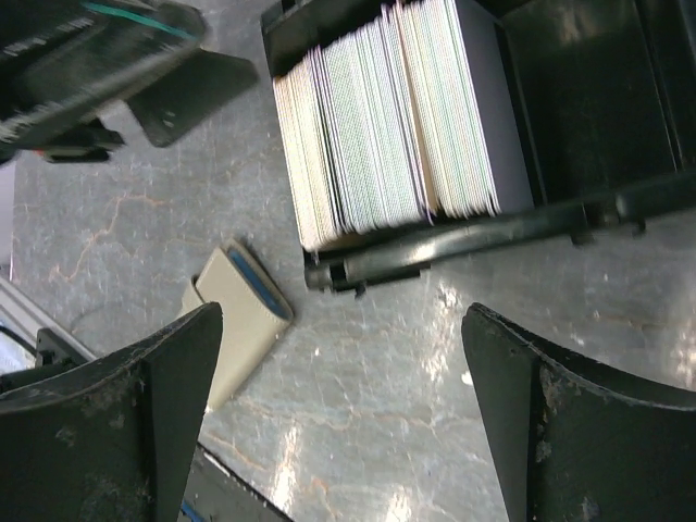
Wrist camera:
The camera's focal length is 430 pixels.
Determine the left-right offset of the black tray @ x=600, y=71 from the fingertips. 11.0 cm to the right, more or less.
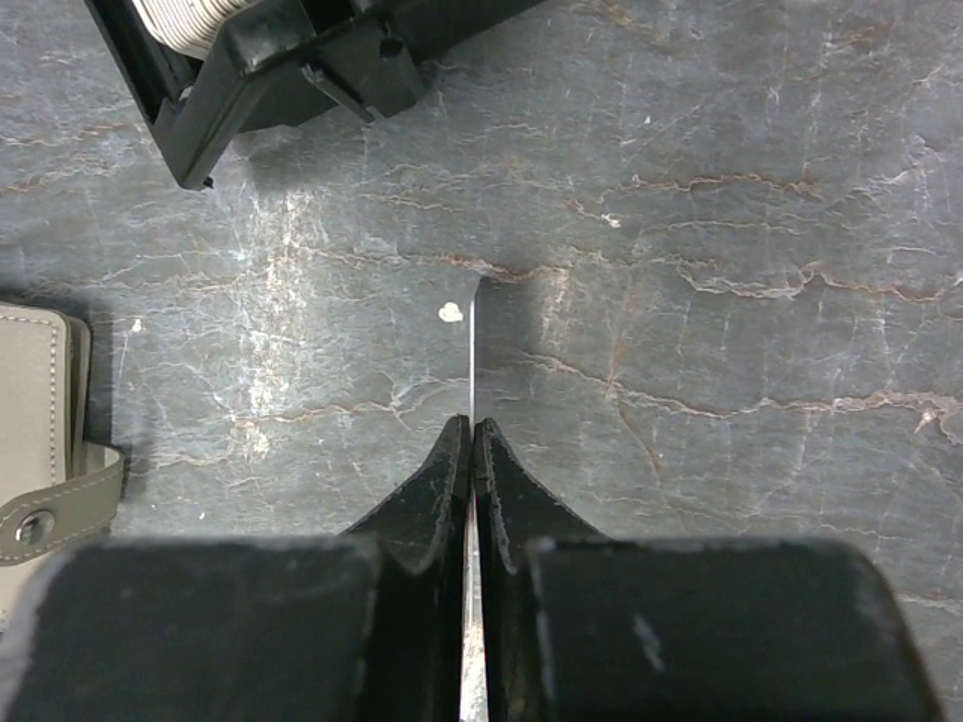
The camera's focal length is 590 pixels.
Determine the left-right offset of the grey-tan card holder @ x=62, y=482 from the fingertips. 12.7 cm to the left, more or less.
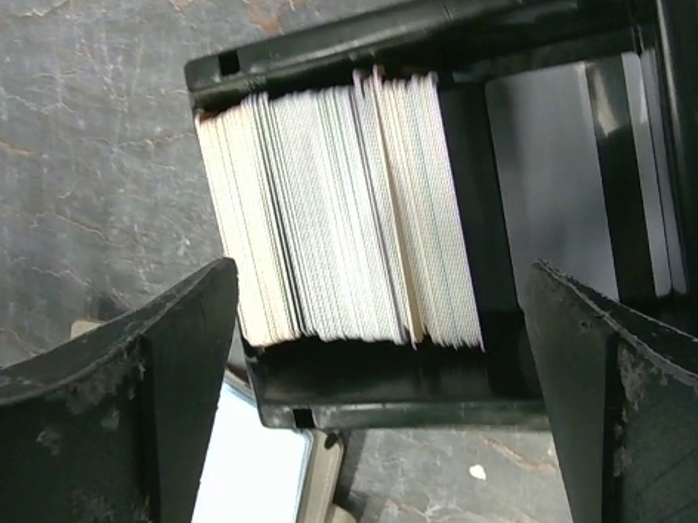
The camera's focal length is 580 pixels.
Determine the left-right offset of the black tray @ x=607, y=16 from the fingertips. 6.5 cm to the right, more or less.
